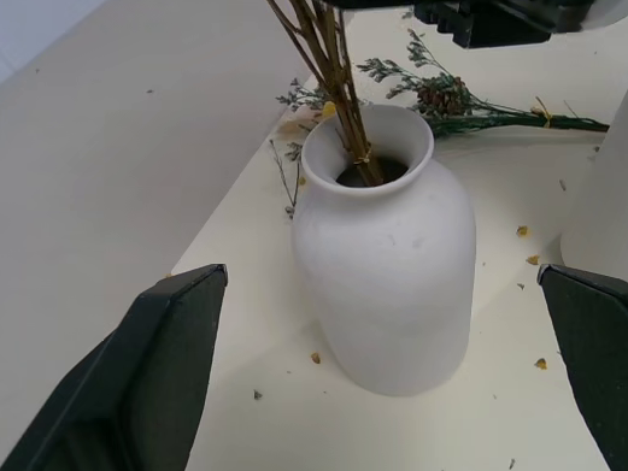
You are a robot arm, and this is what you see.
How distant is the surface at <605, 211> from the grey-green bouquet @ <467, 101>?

16.2 cm

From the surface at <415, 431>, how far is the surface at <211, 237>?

20.0 cm

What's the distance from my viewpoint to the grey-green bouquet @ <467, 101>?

35.5 cm

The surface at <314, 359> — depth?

27.5 cm

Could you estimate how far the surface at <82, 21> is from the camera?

66.9 cm

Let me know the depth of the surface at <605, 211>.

22.2 cm

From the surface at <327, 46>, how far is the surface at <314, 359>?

18.2 cm

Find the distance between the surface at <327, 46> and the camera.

14.9 cm

